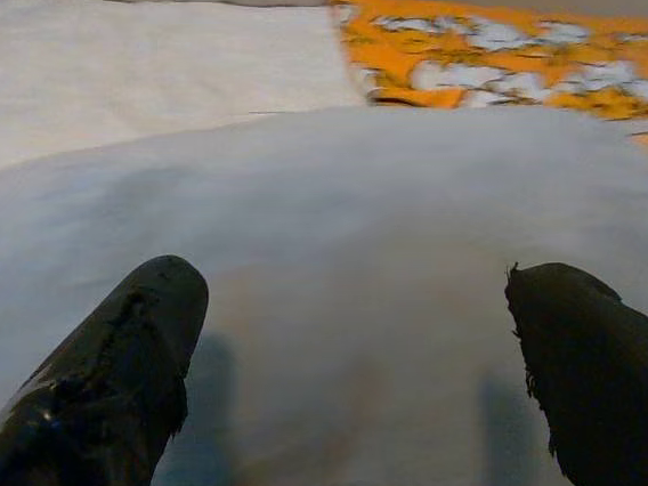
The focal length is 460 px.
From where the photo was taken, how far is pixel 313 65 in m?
0.693

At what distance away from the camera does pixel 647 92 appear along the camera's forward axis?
0.660m

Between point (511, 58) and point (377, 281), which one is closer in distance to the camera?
point (377, 281)

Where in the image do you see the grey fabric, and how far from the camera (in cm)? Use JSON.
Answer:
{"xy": [345, 221], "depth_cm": 14.5}

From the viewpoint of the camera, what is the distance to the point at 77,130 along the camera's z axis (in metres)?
0.487

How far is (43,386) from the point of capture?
0.195 feet

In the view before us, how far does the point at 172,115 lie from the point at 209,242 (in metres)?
0.445

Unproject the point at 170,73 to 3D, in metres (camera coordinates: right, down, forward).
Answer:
(-0.211, -0.233, 0.627)

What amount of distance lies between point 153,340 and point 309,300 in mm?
60

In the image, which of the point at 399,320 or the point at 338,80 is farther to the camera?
the point at 338,80

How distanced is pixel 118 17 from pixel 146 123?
0.427 metres

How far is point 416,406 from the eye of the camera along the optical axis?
0.121 m

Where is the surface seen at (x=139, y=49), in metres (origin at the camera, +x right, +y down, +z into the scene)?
(-0.279, -0.293, 0.689)

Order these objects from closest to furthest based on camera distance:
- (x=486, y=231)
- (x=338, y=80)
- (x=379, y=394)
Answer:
(x=379, y=394) < (x=486, y=231) < (x=338, y=80)

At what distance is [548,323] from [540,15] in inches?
42.99

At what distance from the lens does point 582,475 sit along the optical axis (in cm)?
7.5

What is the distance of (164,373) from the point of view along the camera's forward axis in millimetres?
75

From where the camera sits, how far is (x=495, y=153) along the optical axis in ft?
0.599
